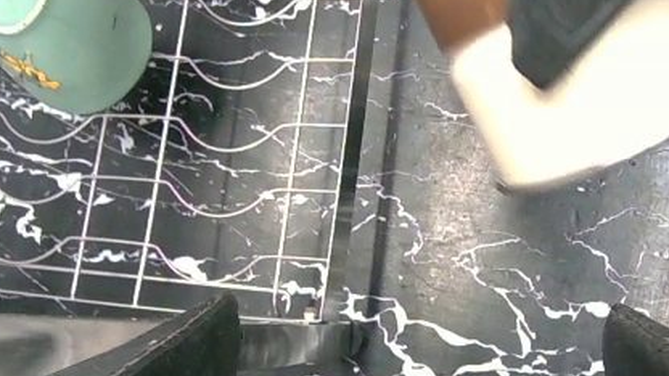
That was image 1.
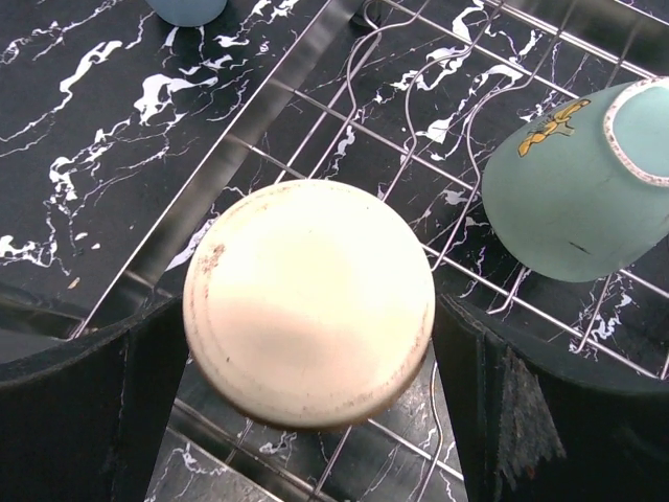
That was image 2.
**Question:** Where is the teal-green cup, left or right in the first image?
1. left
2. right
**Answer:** 1.

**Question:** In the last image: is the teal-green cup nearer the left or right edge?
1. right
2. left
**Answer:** 1.

